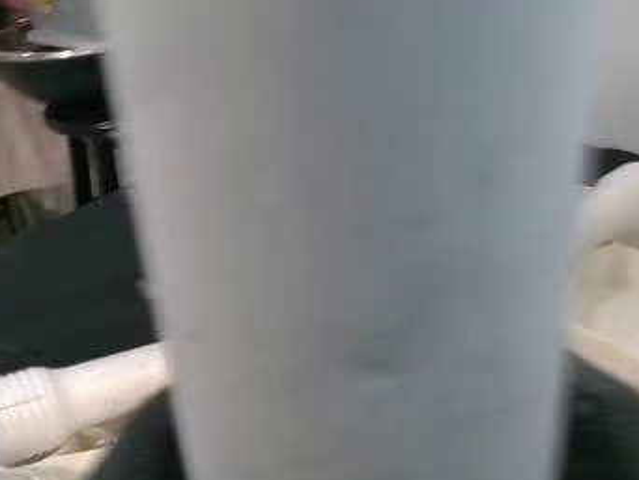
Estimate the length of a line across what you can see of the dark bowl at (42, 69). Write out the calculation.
Physical size ~ 7.5 cm
Opposite edges: (31, 98), (52, 46)
Size in pixels = sqrt((52 - 31)**2 + (98 - 46)**2) = 56 px
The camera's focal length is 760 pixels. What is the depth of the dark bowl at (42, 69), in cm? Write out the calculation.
Distance from the camera = focal length * physical size / size in pixels = 760 * 7.5 / 56 = 101.8 cm
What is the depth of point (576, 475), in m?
0.07
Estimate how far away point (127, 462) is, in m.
0.07
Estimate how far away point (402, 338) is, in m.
0.05
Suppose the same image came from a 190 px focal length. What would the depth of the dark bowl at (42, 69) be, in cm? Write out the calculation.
Distance from the camera = focal length * physical size / size in pixels = 190 * 7.5 / 56 = 25.4 cm
